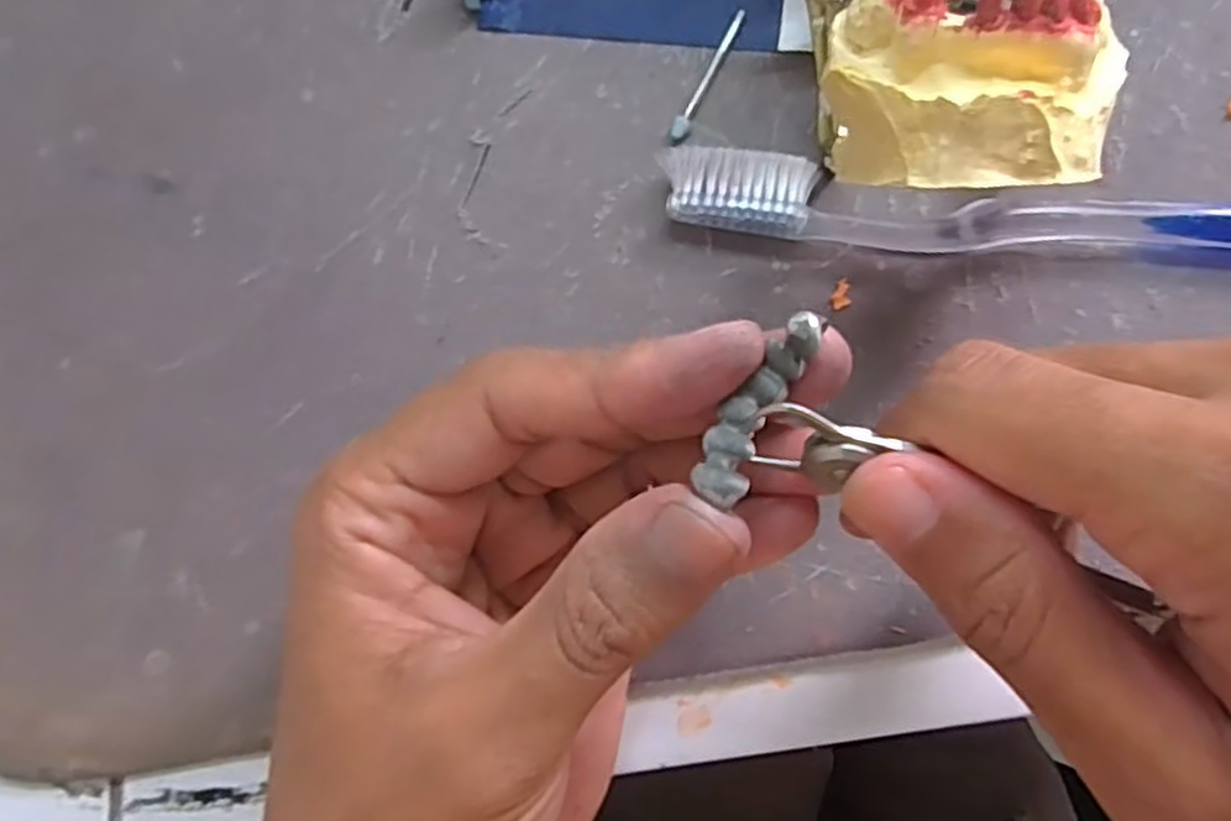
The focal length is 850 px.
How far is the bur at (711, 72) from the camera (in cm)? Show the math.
Opposite edges: (740, 10), (673, 145)
Real size ~ 4.1 cm
Size in pixels = sqrt((740 - 673)**2 + (145 - 10)**2) = 151 px
Distance from the camera = focal length * real size / size in pixels = 850 * 4.1 / 151 = 23.1 cm
